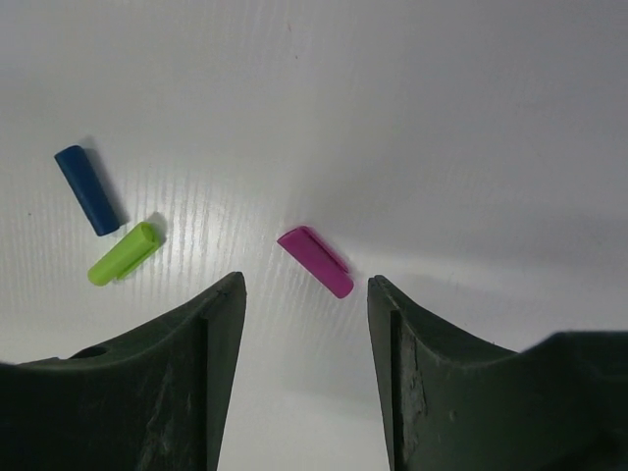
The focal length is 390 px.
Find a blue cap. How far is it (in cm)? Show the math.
Location: (73, 161)
Opposite edges: (66, 149), (112, 232)
Span in the image = sqrt((112 - 66)^2 + (232 - 149)^2) = 95 px
Physical span ≈ 4.1 cm
Distance from the camera = focal length * physical span / span in the image = 390 * 4.1 / 95 = 16.8 cm
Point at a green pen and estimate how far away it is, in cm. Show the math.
Location: (140, 242)
Opposite edges: (114, 246), (135, 268)
Span in the image = sqrt((135 - 114)^2 + (268 - 246)^2) = 30 px
Physical span ≈ 1.5 cm
Distance from the camera = focal length * physical span / span in the image = 390 * 1.5 / 30 = 19.5 cm
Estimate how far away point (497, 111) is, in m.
0.16
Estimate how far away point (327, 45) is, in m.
0.15
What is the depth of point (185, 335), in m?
0.09
